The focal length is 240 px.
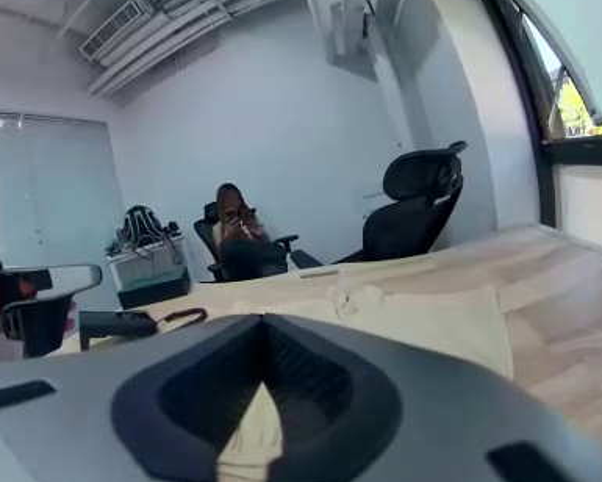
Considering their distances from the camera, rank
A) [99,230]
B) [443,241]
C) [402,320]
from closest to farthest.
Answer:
[402,320], [443,241], [99,230]

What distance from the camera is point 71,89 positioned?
1475 millimetres

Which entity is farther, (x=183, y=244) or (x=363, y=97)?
(x=183, y=244)

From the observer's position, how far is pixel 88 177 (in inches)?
71.67

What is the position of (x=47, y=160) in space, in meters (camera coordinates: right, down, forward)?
(-2.375, -0.662, 1.379)

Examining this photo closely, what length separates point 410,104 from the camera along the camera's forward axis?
1386 mm

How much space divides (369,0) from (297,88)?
35.73 inches

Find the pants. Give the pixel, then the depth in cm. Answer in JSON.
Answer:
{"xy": [419, 326], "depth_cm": 38.7}

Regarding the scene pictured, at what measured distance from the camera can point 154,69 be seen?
1931mm

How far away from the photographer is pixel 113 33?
3.898 ft

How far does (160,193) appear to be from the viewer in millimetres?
2224

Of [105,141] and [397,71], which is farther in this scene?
[105,141]

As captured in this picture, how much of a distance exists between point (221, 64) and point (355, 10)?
1.447m

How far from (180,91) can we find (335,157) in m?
1.772

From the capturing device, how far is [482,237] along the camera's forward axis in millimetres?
1063

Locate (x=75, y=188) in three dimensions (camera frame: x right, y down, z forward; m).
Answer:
(-2.242, -0.440, 1.689)

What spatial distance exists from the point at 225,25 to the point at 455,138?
7.686 ft

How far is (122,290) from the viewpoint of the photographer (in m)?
0.668
